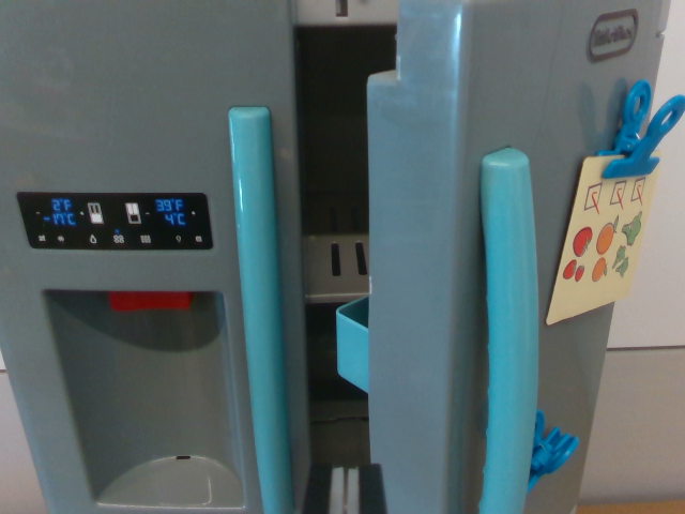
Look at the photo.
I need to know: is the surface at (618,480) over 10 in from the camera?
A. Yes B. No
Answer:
A
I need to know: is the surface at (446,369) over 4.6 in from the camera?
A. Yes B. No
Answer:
A
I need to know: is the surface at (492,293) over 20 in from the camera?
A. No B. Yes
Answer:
A
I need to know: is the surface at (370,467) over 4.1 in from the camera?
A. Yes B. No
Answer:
A
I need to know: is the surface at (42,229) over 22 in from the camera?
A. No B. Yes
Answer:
A
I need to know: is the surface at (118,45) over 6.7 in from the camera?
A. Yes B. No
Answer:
A
